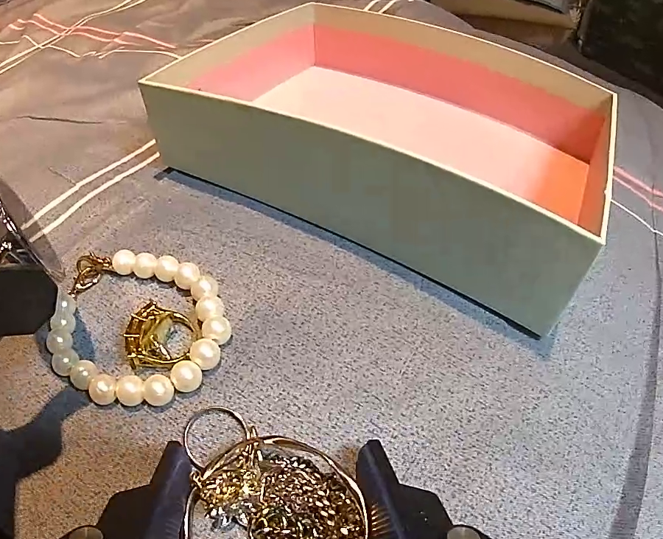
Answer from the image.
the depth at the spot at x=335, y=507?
The distance from the camera to the spot at x=335, y=507 comes out to 10.8 centimetres.

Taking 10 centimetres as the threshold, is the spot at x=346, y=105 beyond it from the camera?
Yes

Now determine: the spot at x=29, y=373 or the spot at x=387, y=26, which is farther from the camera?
Of the spot at x=29, y=373 and the spot at x=387, y=26, the more distant from the viewpoint is the spot at x=387, y=26.

